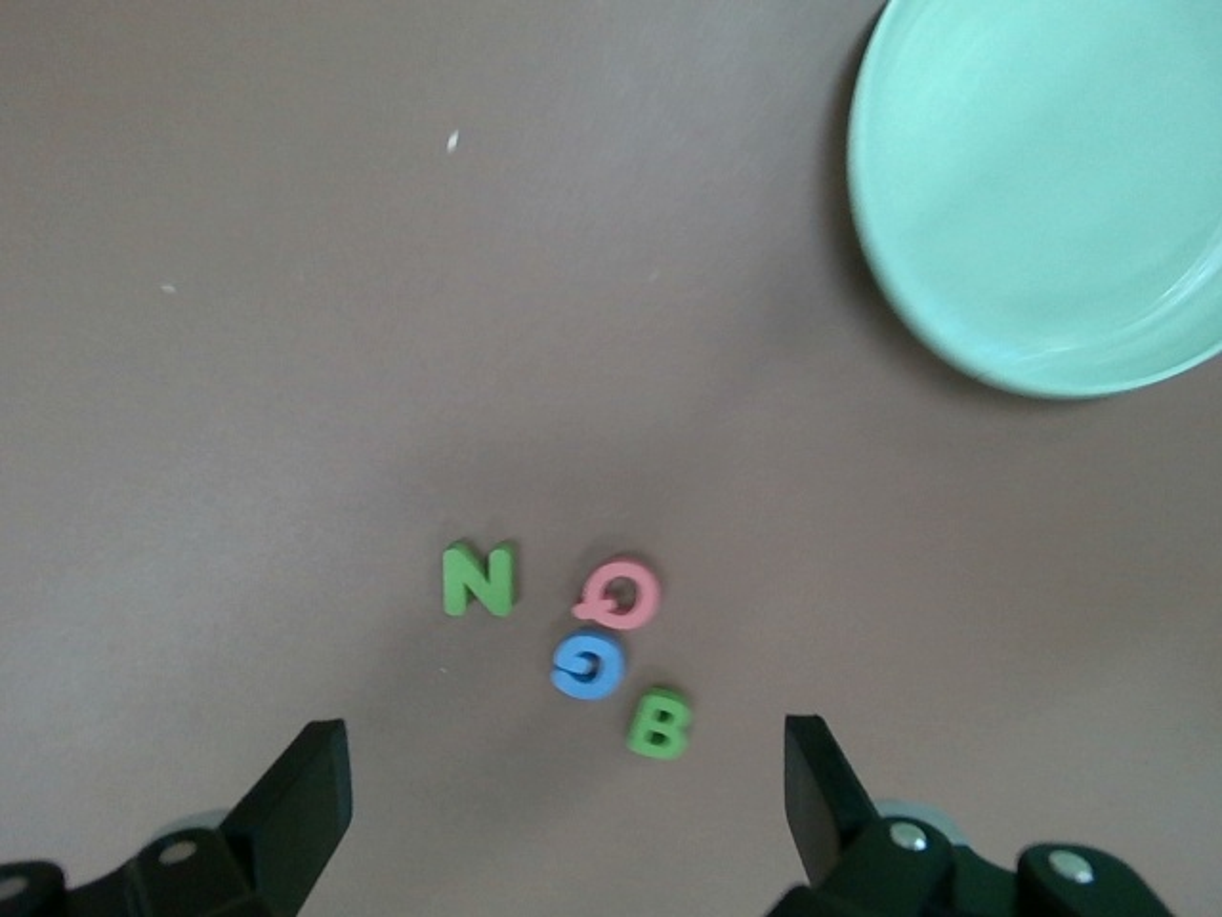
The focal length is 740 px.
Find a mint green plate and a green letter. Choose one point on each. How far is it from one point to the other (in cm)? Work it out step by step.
Mint green plate: pixel (1037, 138), depth ≈ 29.7 cm
Green letter: pixel (464, 577), depth ≈ 32.9 cm
Difference across the image ≈ 30.0 cm
Depth difference = 32.9 - 29.7 = 3.2 cm
Total distance = sqrt(difference across the image^2 + depth difference^2) = sqrt(30.0^2 + 3.2^2) = 30.2 cm
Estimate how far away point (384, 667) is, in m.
0.341
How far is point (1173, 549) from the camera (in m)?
0.338
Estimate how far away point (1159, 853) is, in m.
0.371
